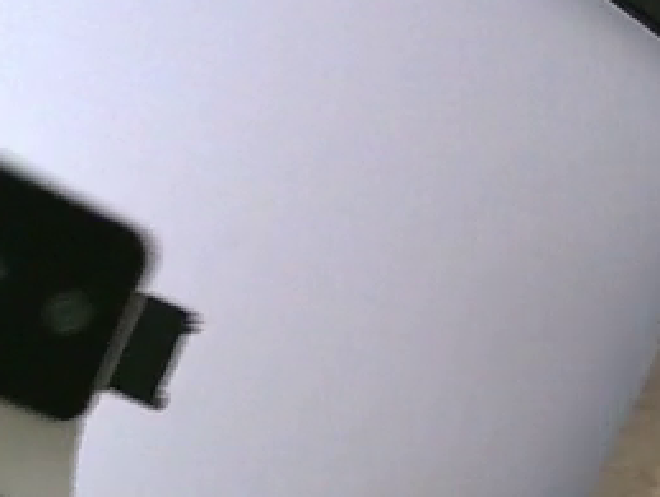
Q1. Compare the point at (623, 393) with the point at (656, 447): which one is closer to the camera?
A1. The point at (656, 447)

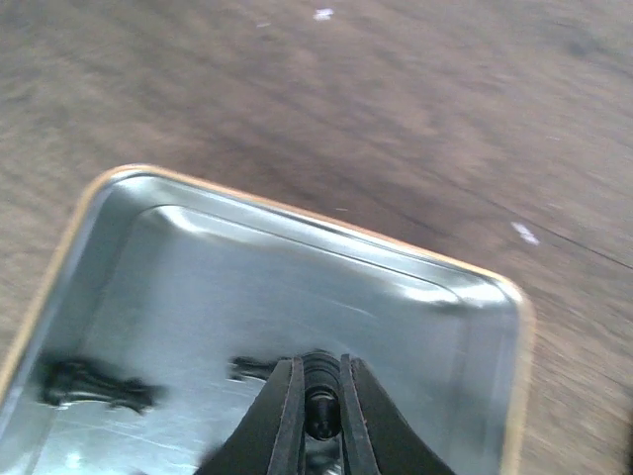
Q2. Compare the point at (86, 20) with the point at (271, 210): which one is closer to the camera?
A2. The point at (271, 210)

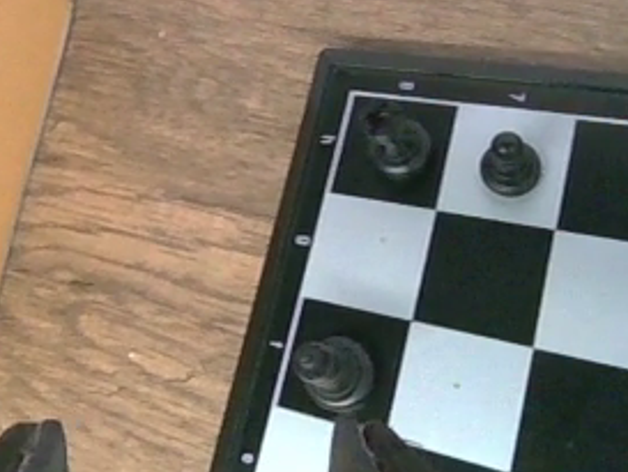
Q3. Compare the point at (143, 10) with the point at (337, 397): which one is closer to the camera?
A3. The point at (337, 397)

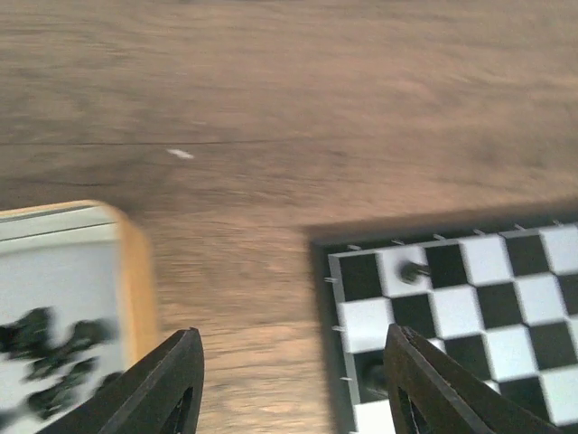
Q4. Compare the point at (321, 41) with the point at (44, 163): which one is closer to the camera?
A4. The point at (44, 163)

